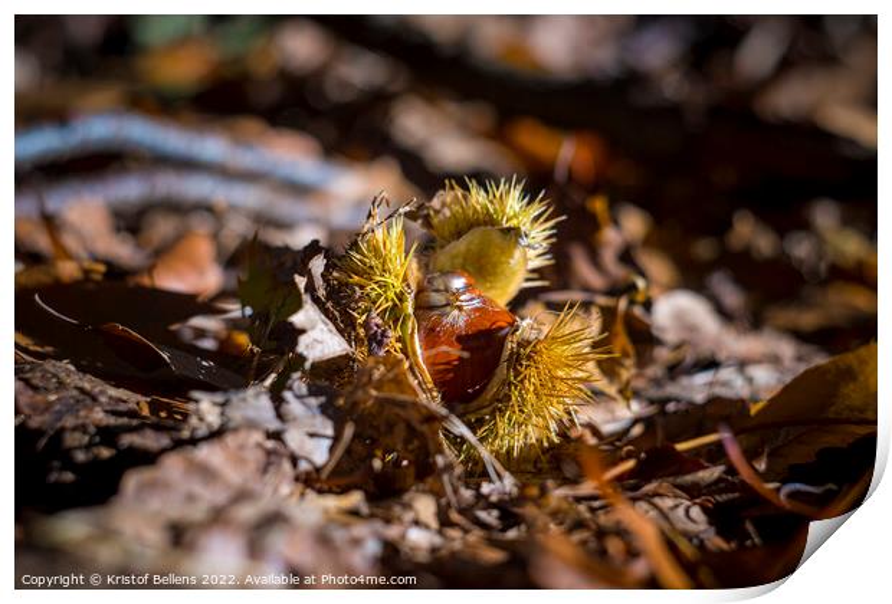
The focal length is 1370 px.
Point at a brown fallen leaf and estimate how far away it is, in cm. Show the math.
Position in the image: (816, 412)
Opposite edges: (748, 450), (876, 368)
Span in pixels = √((876 - 748)² + (450 - 368)²) = 152 px
Real span ≈ 3.4 cm
Depth = focal length · real span / span in pixels = 1370 · 3.4 / 152 = 30.6 cm
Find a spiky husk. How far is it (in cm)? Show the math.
Position in the image: (537, 386)
Opposite edges: (492, 452), (581, 321)
Span in pixels = √((581 - 492)² + (452 - 321)²) = 158 px
Real span ≈ 3.2 cm
Depth = focal length · real span / span in pixels = 1370 · 3.2 / 158 = 27.7 cm
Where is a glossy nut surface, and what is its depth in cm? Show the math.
Position in the image: (459, 334)
Opposite edges: (451, 272), (469, 400)
Span in pixels = √((469 - 451)² + (400 - 272)²) = 129 px
Real span ≈ 2.6 cm
Depth = focal length · real span / span in pixels = 1370 · 2.6 / 129 = 27.6 cm
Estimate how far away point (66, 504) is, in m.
0.251
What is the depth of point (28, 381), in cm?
27.6
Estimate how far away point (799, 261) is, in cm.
45.4
